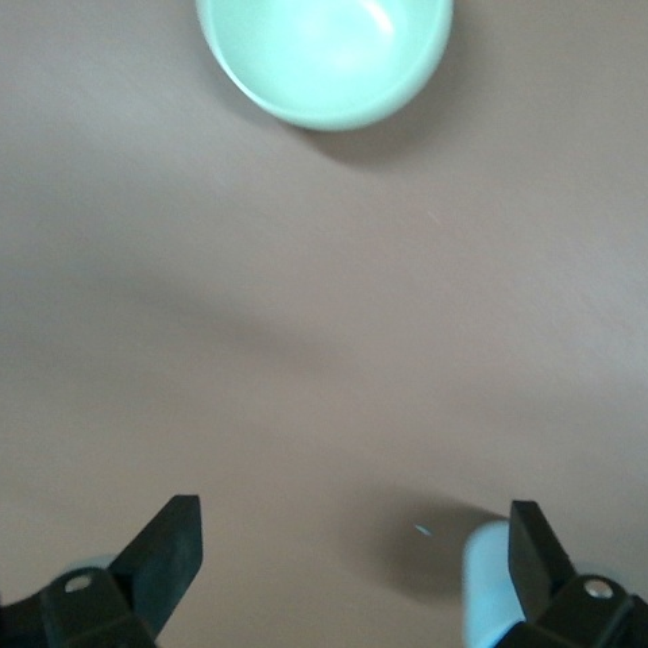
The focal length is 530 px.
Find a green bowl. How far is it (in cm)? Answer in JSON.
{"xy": [324, 57], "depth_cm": 32.4}
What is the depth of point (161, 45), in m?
0.336
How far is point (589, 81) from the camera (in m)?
0.333
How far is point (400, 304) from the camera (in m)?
0.355
